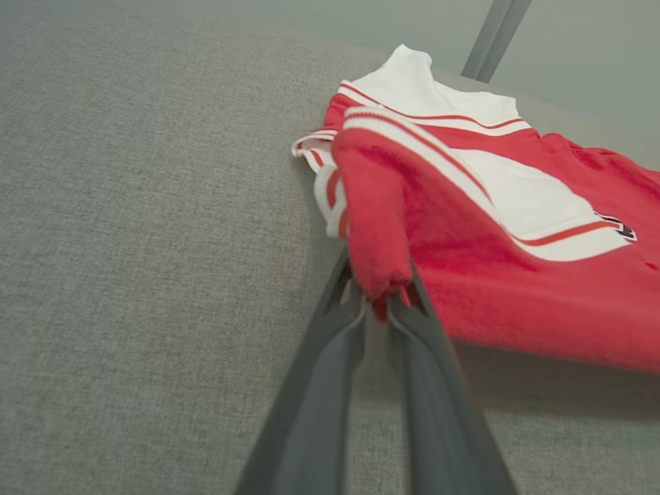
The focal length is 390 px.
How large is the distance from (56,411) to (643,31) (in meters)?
0.914

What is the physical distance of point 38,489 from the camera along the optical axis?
0.117 m

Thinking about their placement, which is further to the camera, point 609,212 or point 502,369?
point 609,212

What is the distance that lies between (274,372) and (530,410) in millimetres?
109

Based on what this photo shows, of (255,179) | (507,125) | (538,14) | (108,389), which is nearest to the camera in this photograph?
(108,389)

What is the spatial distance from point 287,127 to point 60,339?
0.160 meters

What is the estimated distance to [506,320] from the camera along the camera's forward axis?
0.139 m

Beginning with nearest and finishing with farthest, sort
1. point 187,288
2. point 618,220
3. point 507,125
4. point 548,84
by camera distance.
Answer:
point 187,288
point 618,220
point 507,125
point 548,84

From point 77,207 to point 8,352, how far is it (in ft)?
0.215

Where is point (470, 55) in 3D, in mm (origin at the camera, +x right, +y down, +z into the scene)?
(252, -346, 660)

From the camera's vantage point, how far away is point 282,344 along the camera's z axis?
0.506 feet

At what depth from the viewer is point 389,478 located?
13.6 centimetres

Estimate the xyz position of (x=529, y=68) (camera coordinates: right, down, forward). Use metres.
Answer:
(0.372, -0.334, 0.676)

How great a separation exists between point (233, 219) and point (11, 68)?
174 mm

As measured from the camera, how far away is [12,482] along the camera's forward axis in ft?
0.383

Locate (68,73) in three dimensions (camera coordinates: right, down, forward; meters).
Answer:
(-0.156, -0.104, 0.232)

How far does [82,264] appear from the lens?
6.19 inches

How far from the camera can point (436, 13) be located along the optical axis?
2.015 feet

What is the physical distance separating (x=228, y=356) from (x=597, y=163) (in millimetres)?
292

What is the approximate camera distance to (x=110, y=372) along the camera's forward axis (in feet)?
0.451

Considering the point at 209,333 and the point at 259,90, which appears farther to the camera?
the point at 259,90

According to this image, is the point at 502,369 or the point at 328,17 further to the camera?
the point at 328,17

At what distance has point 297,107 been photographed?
0.840ft
